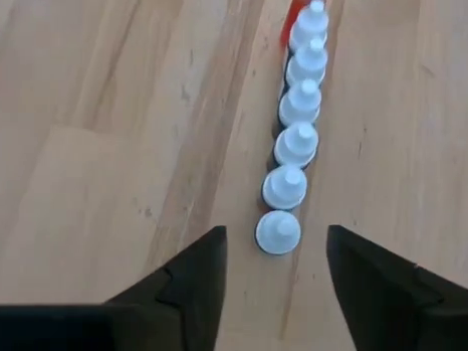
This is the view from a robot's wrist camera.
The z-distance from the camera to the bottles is 13 centimeters.
